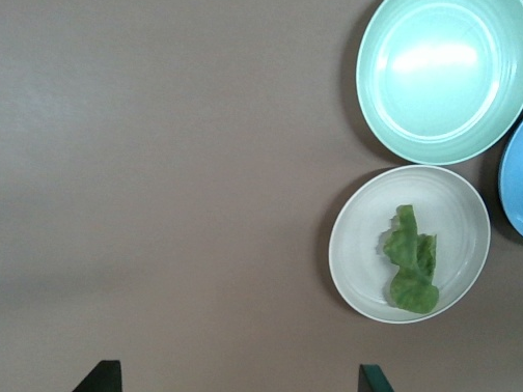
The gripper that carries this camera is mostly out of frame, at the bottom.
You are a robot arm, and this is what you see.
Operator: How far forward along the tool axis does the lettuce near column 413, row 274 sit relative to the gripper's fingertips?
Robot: about 30.5 centimetres
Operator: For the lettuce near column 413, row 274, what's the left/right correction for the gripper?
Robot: right by 18.2 centimetres
